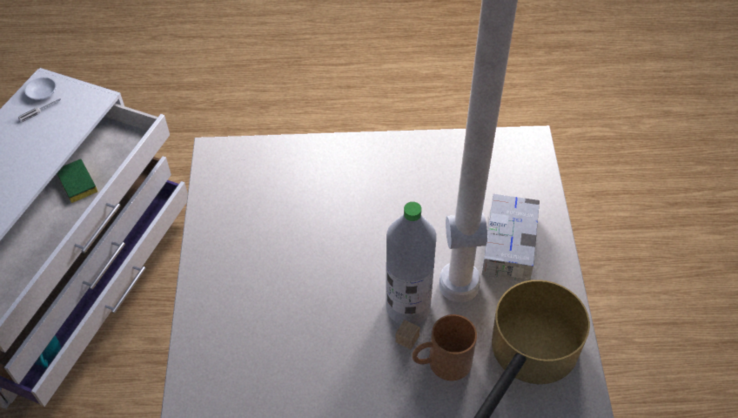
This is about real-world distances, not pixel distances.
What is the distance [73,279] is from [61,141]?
36.9 cm

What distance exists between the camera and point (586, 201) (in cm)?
280.3

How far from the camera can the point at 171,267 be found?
8.737 feet

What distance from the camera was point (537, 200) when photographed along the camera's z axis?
1791 mm

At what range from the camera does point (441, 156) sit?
1.947 m

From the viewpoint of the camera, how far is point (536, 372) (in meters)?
1.563

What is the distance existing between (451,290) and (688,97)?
1.792 meters

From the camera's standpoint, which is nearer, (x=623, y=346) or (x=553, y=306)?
(x=553, y=306)

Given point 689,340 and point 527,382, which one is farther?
point 689,340

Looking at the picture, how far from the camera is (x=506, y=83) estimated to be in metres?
3.142

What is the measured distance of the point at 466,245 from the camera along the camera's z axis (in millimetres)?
1570

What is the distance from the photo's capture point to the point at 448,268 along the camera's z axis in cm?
171.8

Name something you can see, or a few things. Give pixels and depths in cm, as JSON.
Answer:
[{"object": "pot", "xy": [537, 333], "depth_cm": 166.1}, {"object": "cube", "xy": [407, 334], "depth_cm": 162.9}]

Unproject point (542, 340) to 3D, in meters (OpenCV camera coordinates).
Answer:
(0.330, 0.249, 1.653)

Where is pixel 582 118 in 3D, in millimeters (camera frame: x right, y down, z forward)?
(745, -314, 3029)

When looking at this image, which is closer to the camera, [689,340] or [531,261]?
[531,261]

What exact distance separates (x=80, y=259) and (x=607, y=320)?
1.516m

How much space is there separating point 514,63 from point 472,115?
1.973 m
